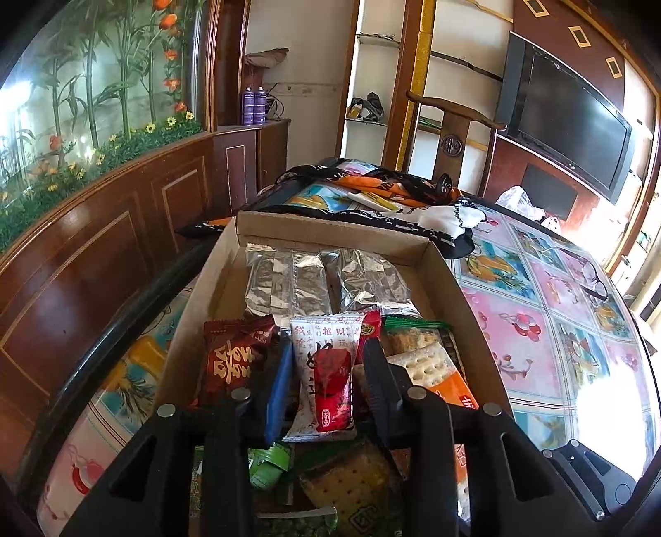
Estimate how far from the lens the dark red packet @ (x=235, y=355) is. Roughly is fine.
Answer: 5 inches
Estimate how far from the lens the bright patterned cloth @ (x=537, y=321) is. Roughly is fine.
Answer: 9 inches
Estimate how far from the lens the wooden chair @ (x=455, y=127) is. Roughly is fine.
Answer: 32 inches
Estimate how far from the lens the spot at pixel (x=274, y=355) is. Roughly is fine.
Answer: 4 inches
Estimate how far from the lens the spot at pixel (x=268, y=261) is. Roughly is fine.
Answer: 8 inches
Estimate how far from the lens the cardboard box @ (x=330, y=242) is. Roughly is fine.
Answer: 10 inches
